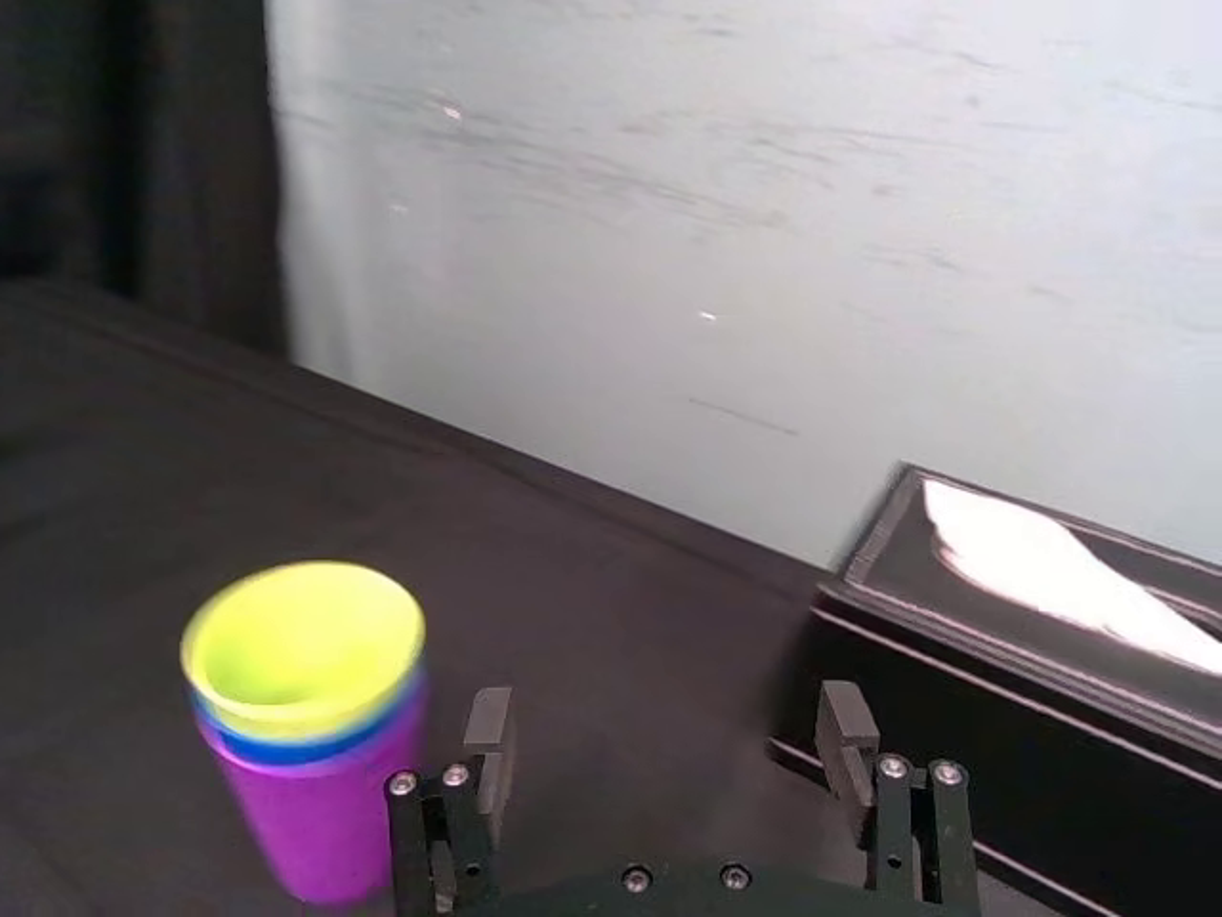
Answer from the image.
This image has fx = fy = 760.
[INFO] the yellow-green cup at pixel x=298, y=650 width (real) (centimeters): 6.5
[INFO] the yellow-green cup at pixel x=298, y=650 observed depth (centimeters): 24.1
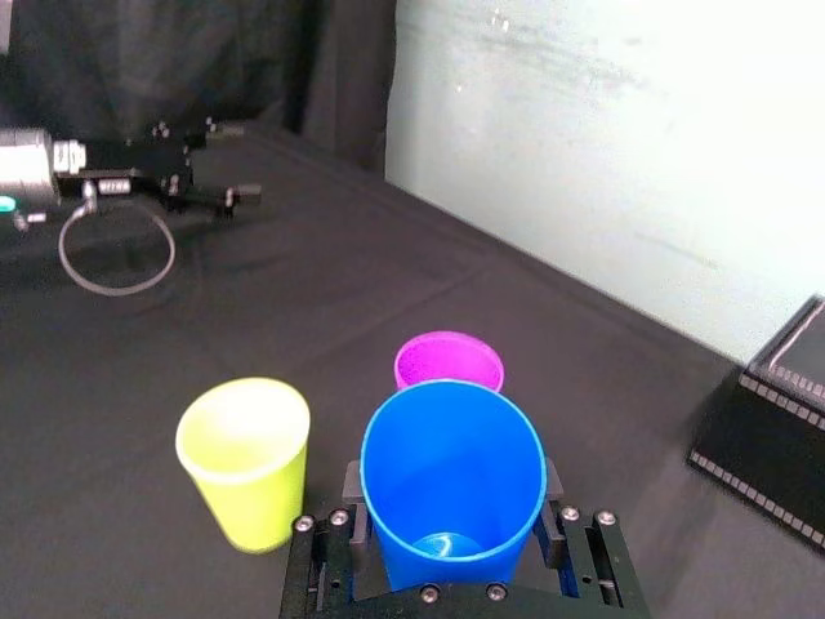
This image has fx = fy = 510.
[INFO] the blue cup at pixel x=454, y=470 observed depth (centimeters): 18.8
